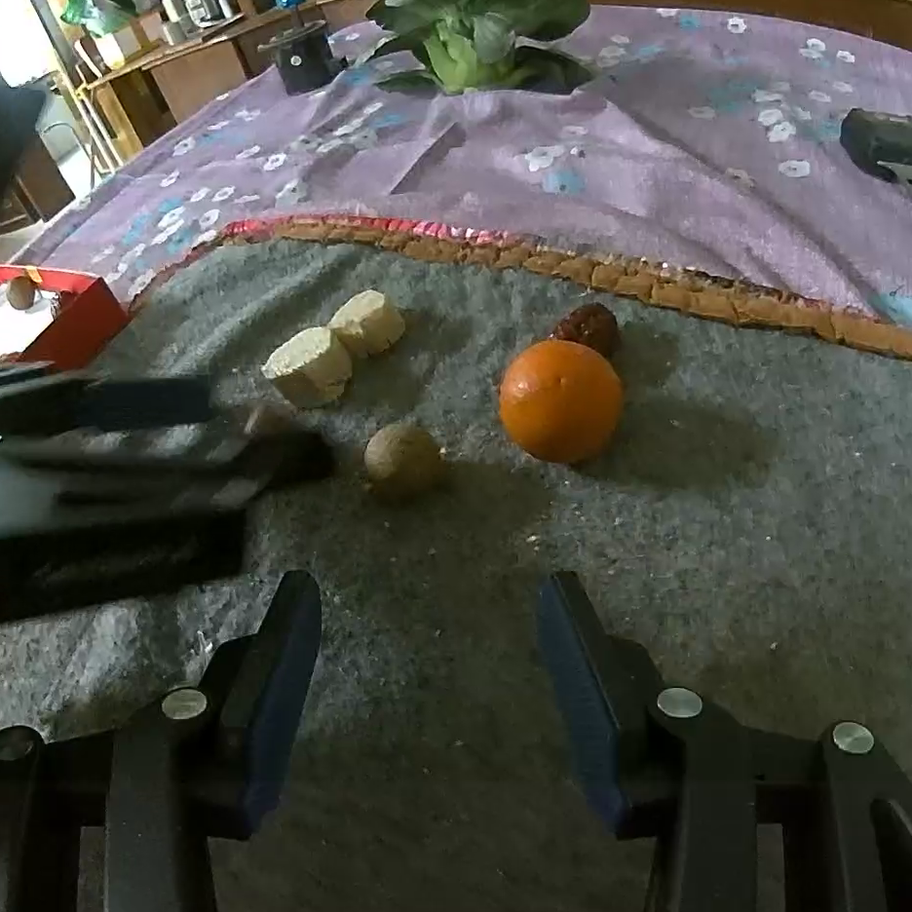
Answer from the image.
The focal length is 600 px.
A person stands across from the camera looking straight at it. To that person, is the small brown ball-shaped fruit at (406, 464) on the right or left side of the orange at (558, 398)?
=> Right
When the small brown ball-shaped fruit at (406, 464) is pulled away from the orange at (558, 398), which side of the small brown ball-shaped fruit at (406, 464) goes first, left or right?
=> Left
